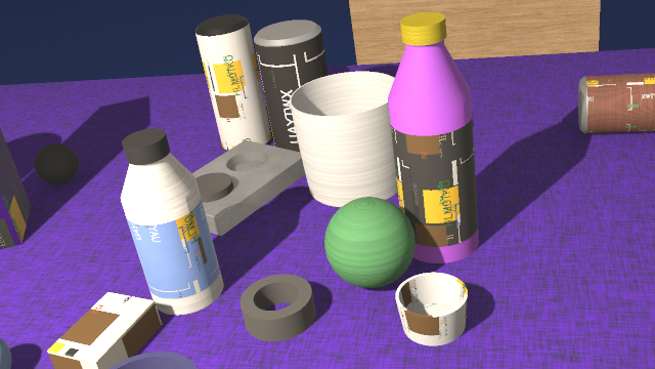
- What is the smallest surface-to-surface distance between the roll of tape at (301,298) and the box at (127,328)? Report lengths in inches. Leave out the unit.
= 2.4
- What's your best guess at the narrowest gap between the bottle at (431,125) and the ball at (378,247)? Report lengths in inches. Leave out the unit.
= 0.2
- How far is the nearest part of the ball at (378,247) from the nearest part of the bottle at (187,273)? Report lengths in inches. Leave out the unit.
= 3.3
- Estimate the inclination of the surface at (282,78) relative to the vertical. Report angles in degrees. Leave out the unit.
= 0
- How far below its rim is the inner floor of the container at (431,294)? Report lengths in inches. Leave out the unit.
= 0.9
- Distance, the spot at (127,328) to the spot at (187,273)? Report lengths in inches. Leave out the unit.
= 2.2
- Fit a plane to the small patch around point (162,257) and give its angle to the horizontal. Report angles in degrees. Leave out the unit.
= 90
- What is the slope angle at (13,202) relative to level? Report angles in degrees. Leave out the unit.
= 90
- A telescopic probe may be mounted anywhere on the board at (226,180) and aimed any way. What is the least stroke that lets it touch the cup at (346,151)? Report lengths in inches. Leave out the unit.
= 0.4
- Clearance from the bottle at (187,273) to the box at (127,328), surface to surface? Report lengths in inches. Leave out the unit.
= 0.5
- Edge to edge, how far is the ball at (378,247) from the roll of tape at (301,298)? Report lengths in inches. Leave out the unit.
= 0.8
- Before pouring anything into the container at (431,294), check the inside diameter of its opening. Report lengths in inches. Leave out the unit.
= 1.7
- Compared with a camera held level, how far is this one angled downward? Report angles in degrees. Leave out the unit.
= 29
